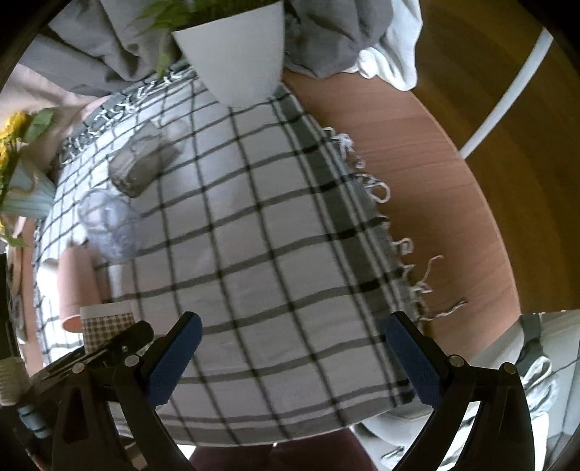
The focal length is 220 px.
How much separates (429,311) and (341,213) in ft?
0.461

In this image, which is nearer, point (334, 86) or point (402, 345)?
point (402, 345)

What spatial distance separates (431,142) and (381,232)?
0.177 m

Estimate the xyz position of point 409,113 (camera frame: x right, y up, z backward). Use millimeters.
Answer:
(179, 206, -262)

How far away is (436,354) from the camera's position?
0.065 meters

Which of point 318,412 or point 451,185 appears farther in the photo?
point 451,185

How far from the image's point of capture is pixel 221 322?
0.207m

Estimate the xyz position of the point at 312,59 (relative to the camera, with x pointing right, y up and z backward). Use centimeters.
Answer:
(3.1, 29.8, -25.8)

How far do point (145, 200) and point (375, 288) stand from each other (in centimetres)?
30.2

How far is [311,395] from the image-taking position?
0.601 ft

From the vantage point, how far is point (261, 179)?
0.240 m

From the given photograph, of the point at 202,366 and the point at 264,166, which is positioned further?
the point at 264,166

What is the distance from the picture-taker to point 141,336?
0.127m

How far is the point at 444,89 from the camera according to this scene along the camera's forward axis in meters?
0.206

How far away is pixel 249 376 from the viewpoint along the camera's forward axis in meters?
0.192

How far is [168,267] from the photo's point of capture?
0.225 m

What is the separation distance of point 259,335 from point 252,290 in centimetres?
4.5

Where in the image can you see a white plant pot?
(236, 58)
